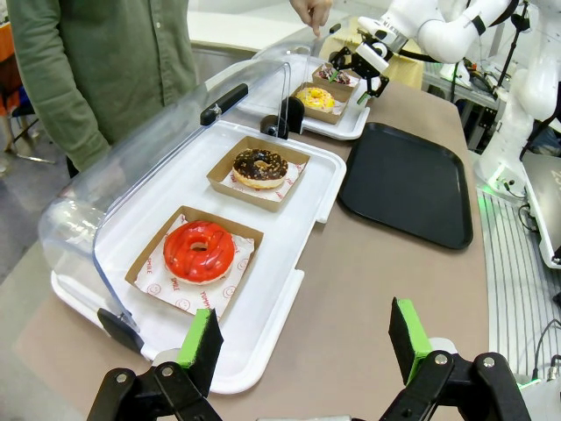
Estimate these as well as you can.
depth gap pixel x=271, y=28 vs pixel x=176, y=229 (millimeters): 897
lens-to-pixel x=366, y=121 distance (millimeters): 749
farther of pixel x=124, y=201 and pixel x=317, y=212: pixel x=317, y=212
